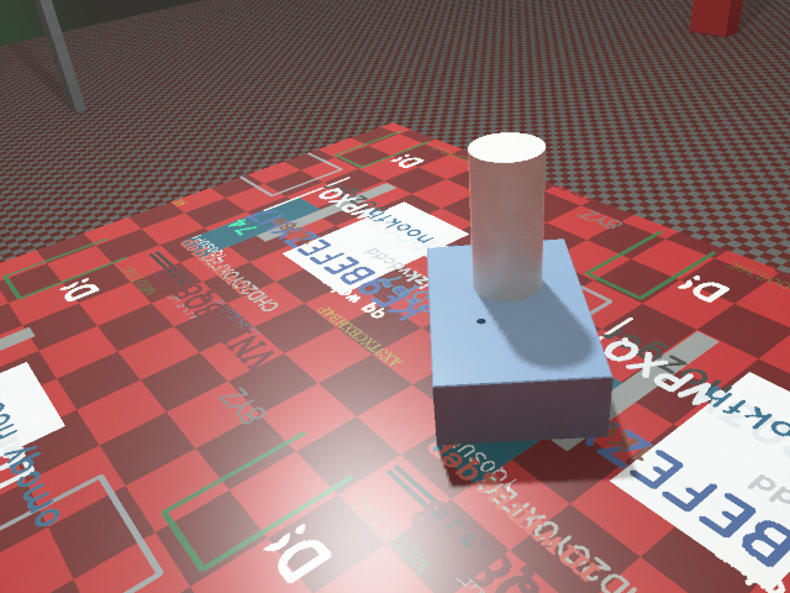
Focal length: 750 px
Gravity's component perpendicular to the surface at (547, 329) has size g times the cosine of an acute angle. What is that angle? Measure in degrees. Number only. 0
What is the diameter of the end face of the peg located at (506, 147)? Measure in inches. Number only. 1.3
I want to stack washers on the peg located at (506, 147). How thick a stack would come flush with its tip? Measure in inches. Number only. 2.7
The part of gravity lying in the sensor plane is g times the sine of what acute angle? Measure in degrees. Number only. 57
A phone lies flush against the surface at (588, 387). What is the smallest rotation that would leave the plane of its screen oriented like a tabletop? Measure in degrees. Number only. 90
